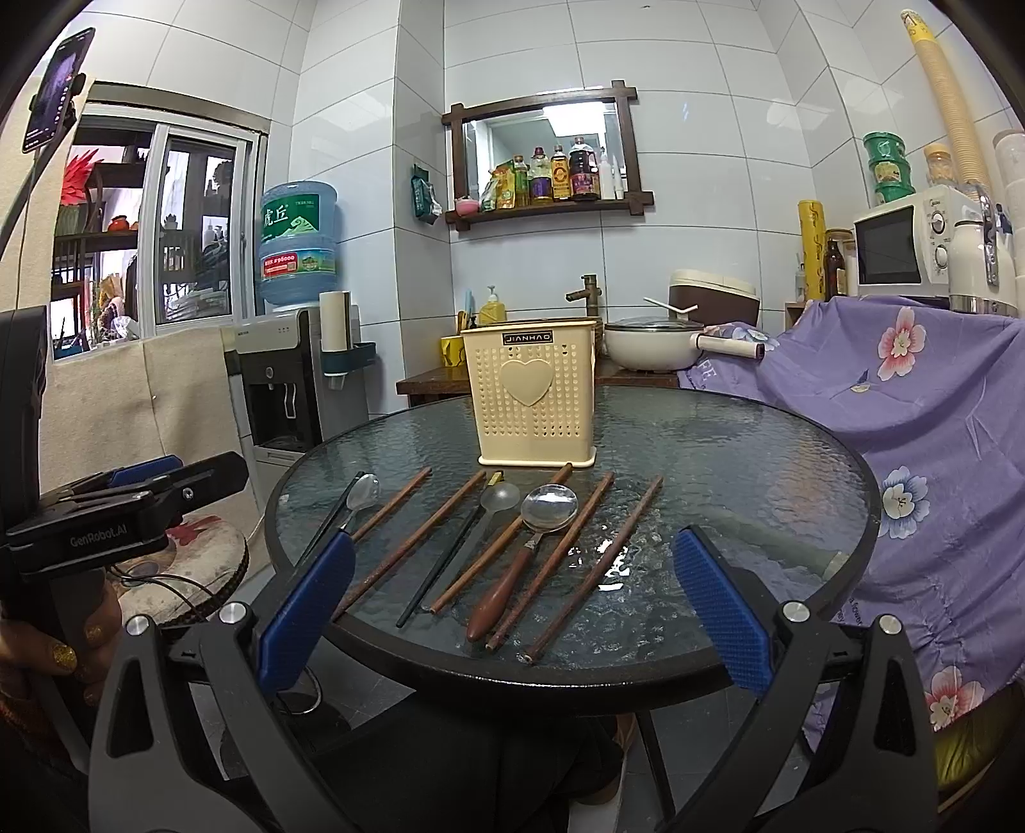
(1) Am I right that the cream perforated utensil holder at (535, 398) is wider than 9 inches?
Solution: no
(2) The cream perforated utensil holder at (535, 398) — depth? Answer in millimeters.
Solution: 424 millimeters
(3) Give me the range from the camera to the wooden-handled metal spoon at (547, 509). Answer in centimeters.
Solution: 31.3 centimeters
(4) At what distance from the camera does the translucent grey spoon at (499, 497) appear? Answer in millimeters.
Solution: 351 millimeters
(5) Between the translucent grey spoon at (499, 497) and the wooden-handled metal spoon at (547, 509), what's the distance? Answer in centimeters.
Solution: 5.5 centimeters
